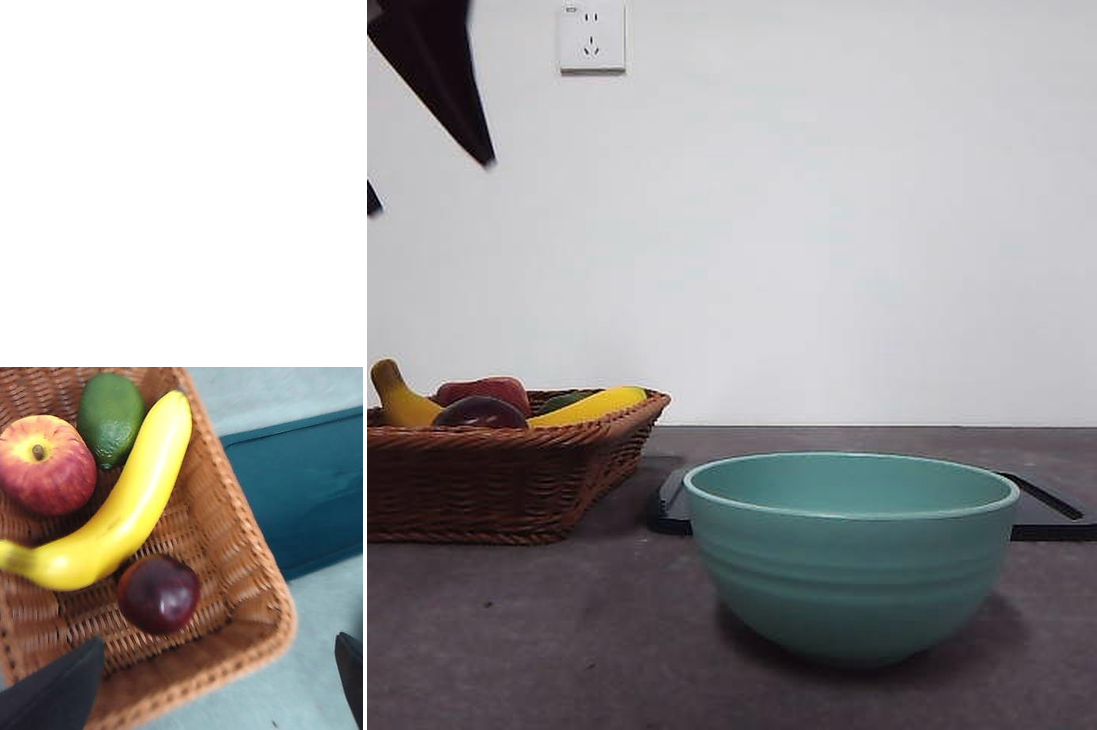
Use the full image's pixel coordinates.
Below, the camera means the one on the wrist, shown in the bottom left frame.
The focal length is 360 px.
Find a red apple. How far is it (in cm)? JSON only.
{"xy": [43, 464], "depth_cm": 25.2}
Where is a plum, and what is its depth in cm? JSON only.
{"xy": [158, 593], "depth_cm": 24.8}
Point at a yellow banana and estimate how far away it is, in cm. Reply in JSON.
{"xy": [113, 510], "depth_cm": 28.0}
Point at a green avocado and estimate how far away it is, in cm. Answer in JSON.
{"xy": [110, 416], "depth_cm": 29.0}
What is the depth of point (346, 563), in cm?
36.7
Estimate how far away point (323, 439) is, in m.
0.406
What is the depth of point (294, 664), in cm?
32.4
